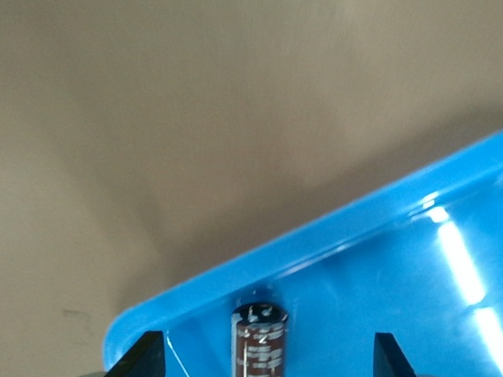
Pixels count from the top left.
If the image were rotated 180 degrees, which side would the tray at 381,296 be on, right or left? -> left
The tray at 381,296 would end up on which side, left or right, if the picture were turned through 360°? -> right
